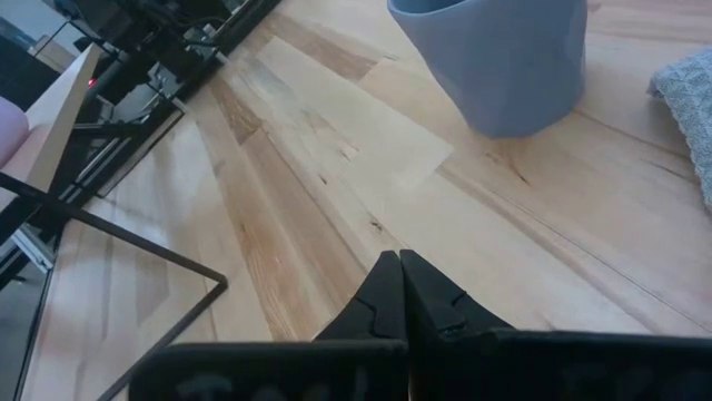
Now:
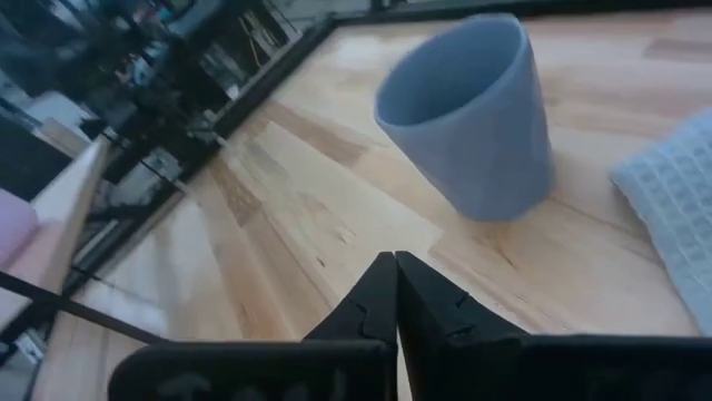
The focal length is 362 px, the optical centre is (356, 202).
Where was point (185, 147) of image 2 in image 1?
[182, 62]
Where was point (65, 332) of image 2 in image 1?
[72, 241]
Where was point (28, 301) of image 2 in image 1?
[15, 196]
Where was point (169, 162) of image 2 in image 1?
[167, 78]
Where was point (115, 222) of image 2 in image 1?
[115, 141]
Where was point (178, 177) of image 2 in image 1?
[176, 94]
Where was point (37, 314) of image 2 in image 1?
[26, 212]
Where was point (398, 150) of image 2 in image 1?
[410, 64]
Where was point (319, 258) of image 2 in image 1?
[321, 175]
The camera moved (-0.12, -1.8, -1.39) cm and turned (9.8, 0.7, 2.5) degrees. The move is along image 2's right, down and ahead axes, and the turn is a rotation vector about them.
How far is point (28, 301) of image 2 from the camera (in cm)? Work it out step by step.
Same point in image 1: (15, 196)
Lens distortion: small
Without the rotation = (15, 196) rotated by (-9.8, -0.7, -2.5) degrees = (3, 274)
Parallax in y = 274 - 301 = -27 px
Pixels from centre = 274 - 202 = 72 px
Depth = (focal length · move down - pixels from centre · move ahead) / parallax = (362 · (-1.8) - 72 · (-1.39)) / (-27) = (-651.6 - (-100.08)) / (-27) = -551.52 / (-27) = 20.4 cm
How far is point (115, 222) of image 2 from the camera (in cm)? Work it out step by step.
Same point in image 1: (115, 141)
Lens distortion: small
Without the rotation = (115, 141) rotated by (-9.8, -0.7, -2.5) degrees = (110, 214)
Parallax in y = 214 - 222 = -8 px, too small to triangulate
Depth ≈ 65.8 cm
